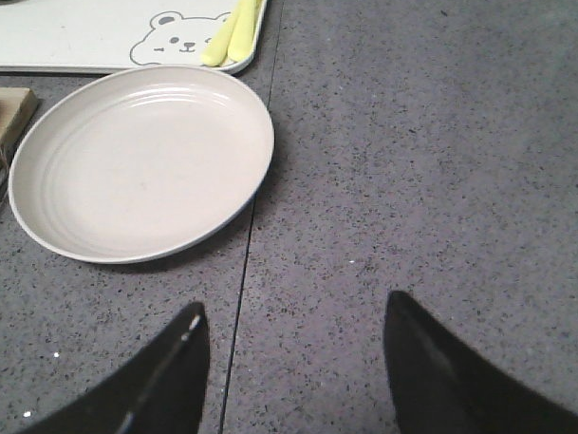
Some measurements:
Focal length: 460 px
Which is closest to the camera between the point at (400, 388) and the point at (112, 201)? The point at (400, 388)
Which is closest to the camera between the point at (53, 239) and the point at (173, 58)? The point at (53, 239)
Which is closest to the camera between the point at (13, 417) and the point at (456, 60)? The point at (13, 417)
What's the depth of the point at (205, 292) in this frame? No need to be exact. 30 cm
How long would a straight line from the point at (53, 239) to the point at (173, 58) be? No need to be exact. 23 cm
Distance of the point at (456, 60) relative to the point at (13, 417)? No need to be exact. 42 cm
